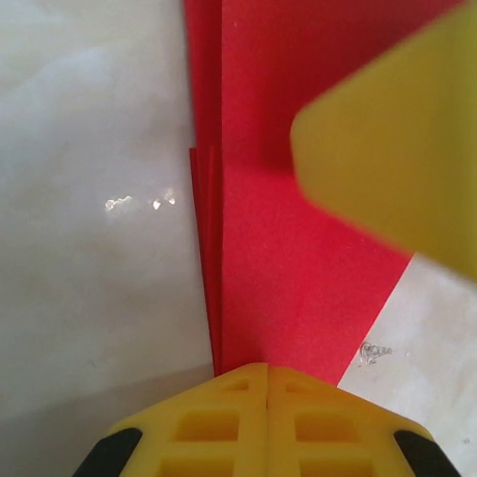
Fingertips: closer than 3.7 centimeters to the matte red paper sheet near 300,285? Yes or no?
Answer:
yes
